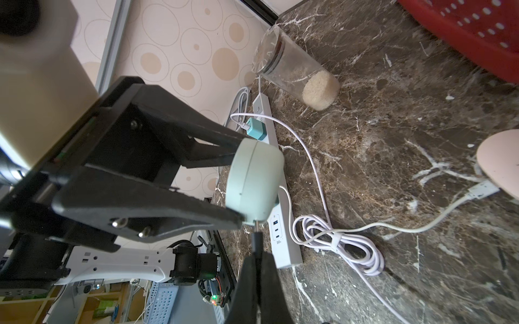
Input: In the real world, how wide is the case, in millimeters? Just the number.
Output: 25
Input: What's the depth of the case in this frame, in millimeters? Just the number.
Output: 88
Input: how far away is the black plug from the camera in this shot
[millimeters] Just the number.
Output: 95
